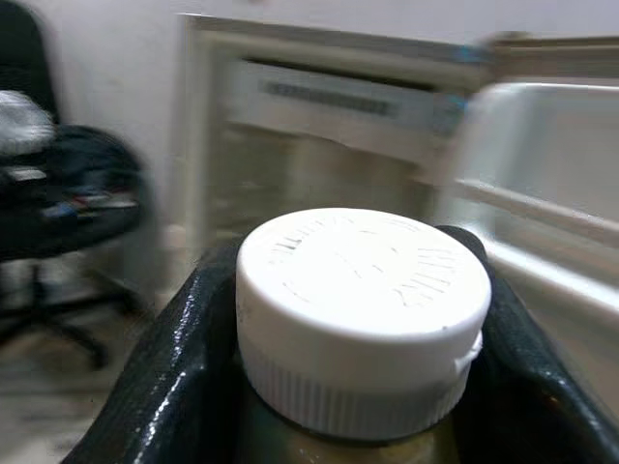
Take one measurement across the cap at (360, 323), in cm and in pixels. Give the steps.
Physical span ≈ 3.7 cm
Endpoints: (236, 306), (480, 341)
Span in the image = √((480 - 236)² + (341 - 306)²) = 246 px
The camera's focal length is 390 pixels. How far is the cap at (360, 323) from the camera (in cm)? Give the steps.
Distance from the camera = focal length · physical span / span in the image = 390 · 3.7 / 246 = 5.9 cm
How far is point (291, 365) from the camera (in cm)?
5.5
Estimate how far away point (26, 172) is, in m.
0.923
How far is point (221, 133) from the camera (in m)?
0.632
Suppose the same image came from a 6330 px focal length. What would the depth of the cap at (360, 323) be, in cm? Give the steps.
Distance from the camera = focal length · physical span / span in the image = 6330 · 3.7 / 246 = 95.2 cm
